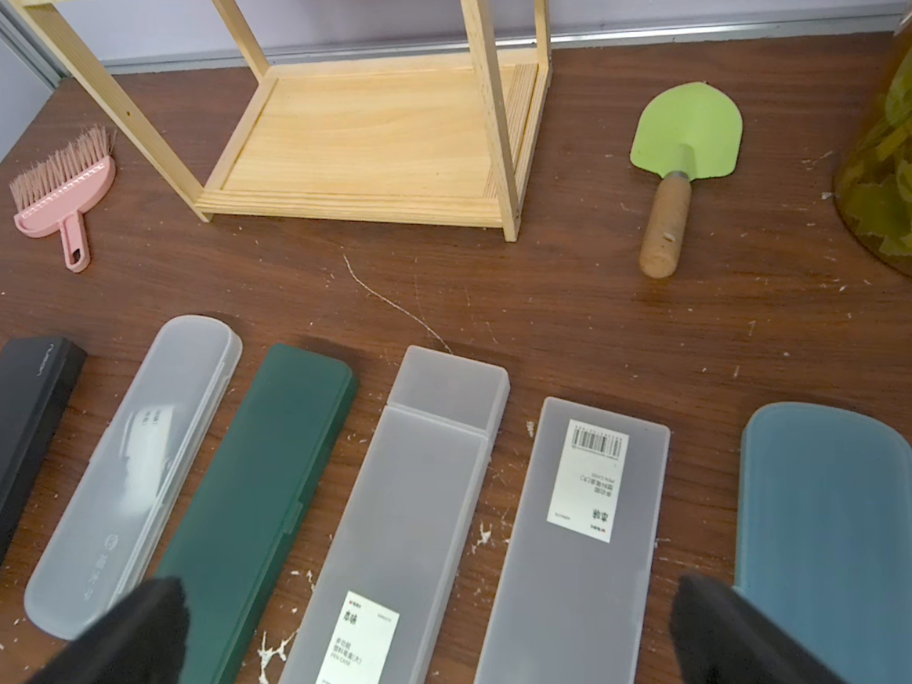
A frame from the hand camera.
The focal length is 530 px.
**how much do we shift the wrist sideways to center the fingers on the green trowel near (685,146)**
Roughly 20.7 centimeters to the right.

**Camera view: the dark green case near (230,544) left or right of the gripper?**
The answer is left.

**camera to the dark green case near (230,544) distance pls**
I'd estimate 33.7 centimeters.

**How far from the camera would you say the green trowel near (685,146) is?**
It's 40.2 centimeters away.

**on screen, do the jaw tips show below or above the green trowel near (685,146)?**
The jaw tips appear below the green trowel near (685,146) in the shot.

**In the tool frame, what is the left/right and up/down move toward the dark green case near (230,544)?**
It's 11.6 centimeters to the left and 18.9 centimeters down.

